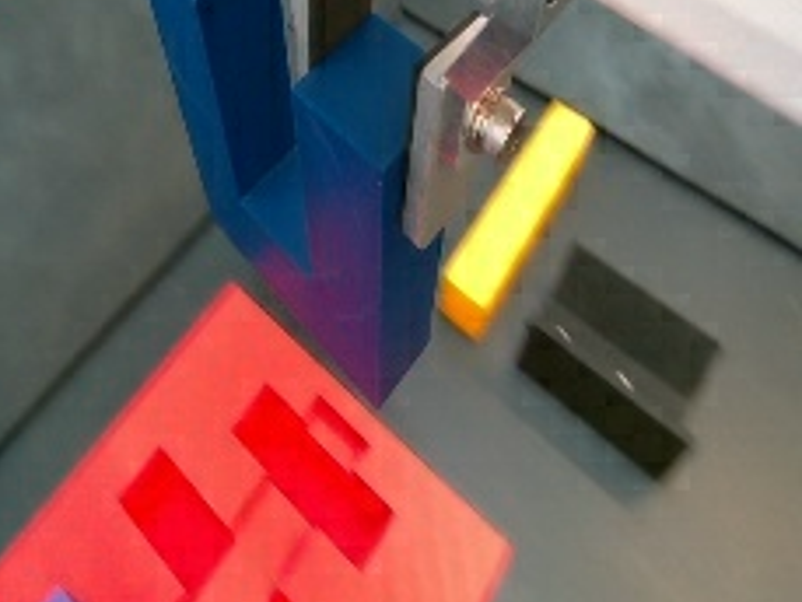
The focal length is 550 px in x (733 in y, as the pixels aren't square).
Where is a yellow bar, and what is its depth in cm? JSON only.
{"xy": [502, 239], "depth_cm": 44.5}
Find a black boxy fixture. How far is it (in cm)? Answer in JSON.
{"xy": [642, 372], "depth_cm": 42.3}
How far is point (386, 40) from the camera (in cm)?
15.0
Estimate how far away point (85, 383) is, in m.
0.429
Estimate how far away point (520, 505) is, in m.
0.384
